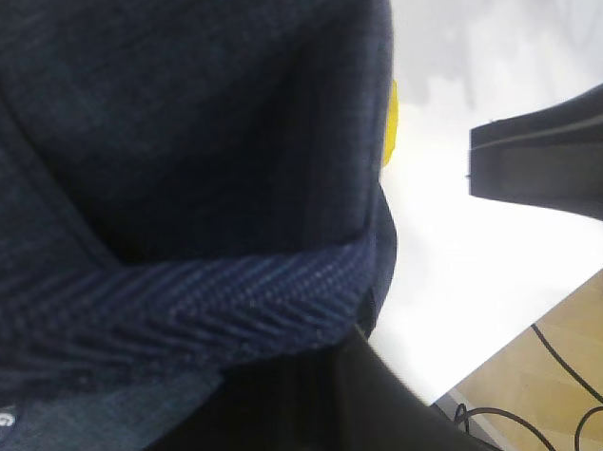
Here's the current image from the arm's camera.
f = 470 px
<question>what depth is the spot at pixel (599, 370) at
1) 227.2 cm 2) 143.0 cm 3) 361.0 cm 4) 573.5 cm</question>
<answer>2</answer>
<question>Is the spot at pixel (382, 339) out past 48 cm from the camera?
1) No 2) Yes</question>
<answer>1</answer>
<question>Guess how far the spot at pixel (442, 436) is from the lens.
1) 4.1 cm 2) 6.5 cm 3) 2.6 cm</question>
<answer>2</answer>
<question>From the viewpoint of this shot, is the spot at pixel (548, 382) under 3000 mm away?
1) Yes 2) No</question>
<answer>1</answer>
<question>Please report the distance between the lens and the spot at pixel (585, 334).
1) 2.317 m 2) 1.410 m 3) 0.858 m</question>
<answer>2</answer>
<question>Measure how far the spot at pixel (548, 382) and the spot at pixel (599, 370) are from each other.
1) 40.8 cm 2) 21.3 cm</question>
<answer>2</answer>
